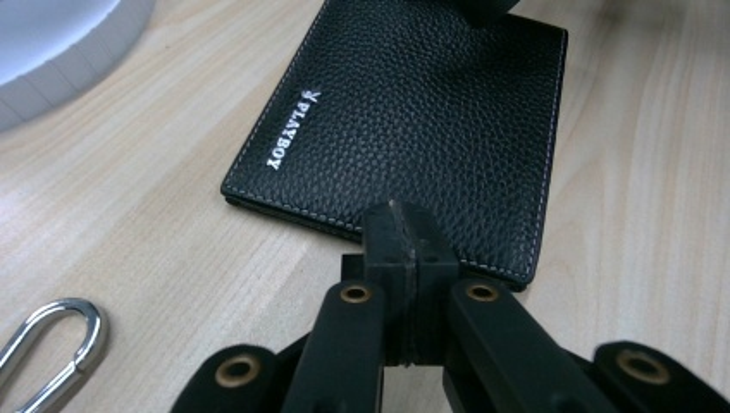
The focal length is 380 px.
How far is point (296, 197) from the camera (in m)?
0.116
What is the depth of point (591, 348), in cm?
10.7
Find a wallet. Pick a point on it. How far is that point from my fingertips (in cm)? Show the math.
Where the fingertips would meet: at (396, 231), depth ≈ 11.4 cm
Wallet: at (408, 116), depth ≈ 13.1 cm
Ahead = object depth - fingertip depth = 13.1 - 11.4 = 1.7 cm
Right of the fingertips ≈ 0.6 cm
Down from the fingertips ≈ -3.9 cm
Total distance = √(ahead² + right² + down²) = √(1.7² + 0.6² + (-3.9)²) = 4.3 cm
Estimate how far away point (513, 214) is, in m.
0.116
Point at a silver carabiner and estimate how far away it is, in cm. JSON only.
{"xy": [68, 305], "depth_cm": 10.4}
